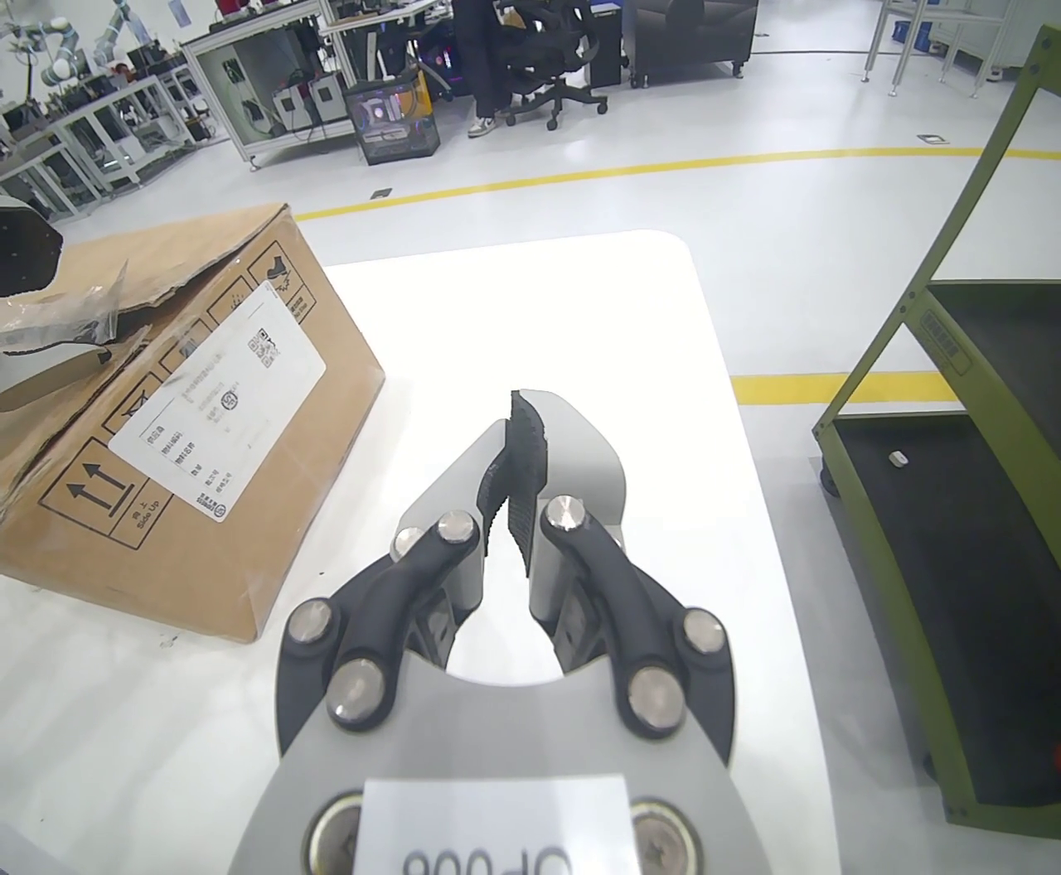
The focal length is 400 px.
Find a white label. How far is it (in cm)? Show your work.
Position in the image: (211, 423)
Endpoints: (161, 485), (302, 331)
Size in pixels = √((302 − 161)² + (485 − 331)²) = 209 px
Real size ≈ 12.1 cm
Distance = focal length × real size ÷ size in pixels = 400 × 12.1 ÷ 209 = 23.2 cm
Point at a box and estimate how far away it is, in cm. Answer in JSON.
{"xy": [167, 484], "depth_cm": 19.0}
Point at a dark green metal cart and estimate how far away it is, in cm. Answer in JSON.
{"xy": [912, 509], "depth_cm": 65.7}
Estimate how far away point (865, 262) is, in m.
1.254
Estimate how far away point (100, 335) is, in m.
0.186
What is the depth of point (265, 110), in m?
2.746
